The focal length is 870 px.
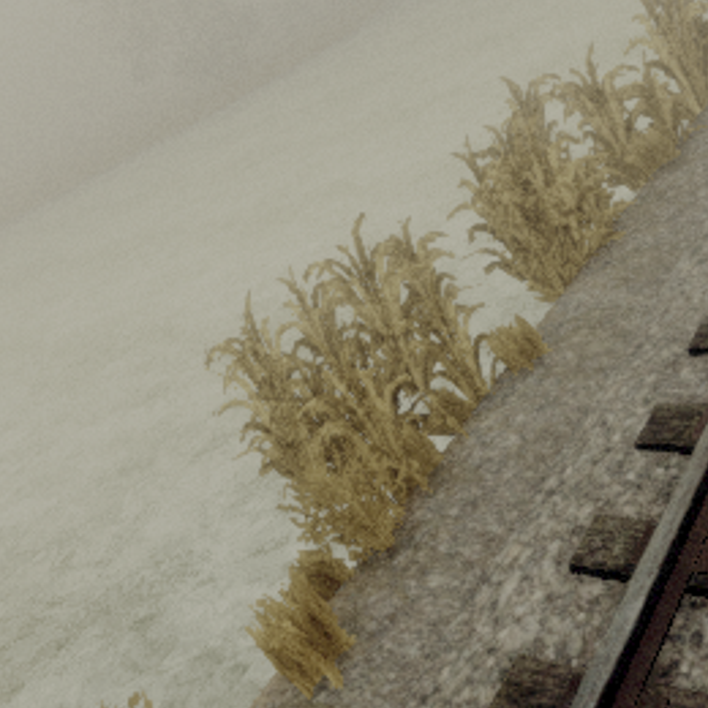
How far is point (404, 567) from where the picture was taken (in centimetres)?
558

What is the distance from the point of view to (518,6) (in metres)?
28.3

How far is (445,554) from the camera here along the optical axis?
18.2 feet

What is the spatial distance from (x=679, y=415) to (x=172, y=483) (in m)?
5.57

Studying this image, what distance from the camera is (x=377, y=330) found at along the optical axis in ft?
27.1

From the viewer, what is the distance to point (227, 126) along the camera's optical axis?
34.4 m

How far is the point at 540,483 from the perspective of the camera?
5827mm

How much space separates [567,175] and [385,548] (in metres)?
4.20

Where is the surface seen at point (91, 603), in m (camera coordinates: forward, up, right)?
(7.99, -2.34, -2.49)

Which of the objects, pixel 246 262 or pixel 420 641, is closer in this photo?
pixel 420 641

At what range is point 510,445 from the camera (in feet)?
20.6

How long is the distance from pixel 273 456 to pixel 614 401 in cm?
266

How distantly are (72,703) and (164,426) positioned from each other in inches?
177

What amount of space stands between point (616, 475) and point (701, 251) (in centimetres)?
282

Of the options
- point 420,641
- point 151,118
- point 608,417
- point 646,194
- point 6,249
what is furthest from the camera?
point 151,118

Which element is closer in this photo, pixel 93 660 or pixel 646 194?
pixel 93 660

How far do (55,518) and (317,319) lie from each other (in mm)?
3927

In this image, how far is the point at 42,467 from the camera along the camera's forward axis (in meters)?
11.3

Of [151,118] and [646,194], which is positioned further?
[151,118]

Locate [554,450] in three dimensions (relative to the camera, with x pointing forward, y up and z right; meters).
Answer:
(6.07, -0.60, 1.20)

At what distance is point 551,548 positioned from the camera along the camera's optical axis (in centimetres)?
506

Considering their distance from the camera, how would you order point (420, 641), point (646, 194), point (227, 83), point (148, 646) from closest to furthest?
1. point (420, 641)
2. point (148, 646)
3. point (646, 194)
4. point (227, 83)
